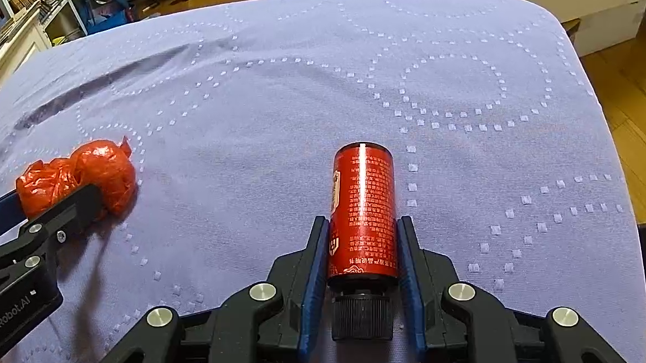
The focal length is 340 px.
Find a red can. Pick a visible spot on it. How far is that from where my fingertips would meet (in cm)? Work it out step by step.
Where the fingertips would meet: at (367, 239), depth ~ 12.9 cm
Red can: at (364, 222), depth ~ 10.4 cm
Forward = object depth - fingertip depth = 10.4 - 12.9 = -2.5 cm
Right of the fingertips ~ -0.1 cm
Down from the fingertips ~ -1.3 cm
Straight-line distance = sqrt(forward**2 + right**2 + down**2) = sqrt((-2.5)**2 + (-0.1)**2 + (-1.3)**2) = 2.8 cm
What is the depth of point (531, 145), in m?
0.144
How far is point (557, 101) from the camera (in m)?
0.159
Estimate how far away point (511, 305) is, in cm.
10.2
